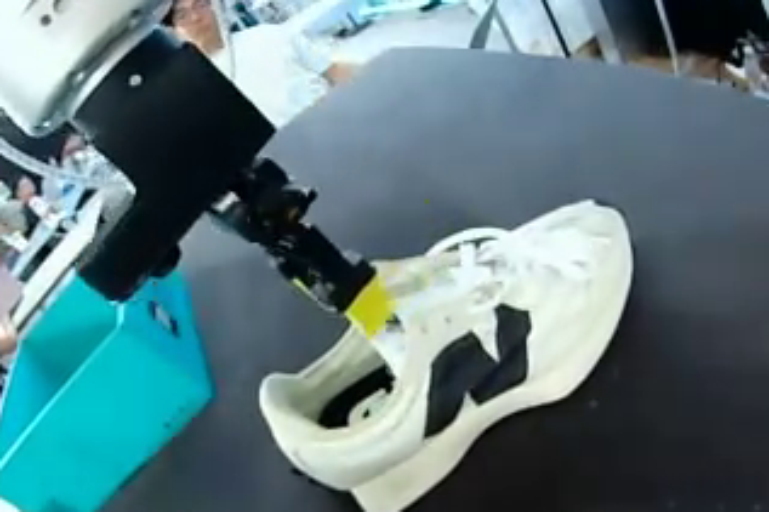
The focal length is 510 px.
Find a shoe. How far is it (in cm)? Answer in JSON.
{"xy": [508, 314], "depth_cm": 31.1}
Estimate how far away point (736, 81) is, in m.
1.464
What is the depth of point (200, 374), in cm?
56.1
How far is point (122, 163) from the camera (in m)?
0.189
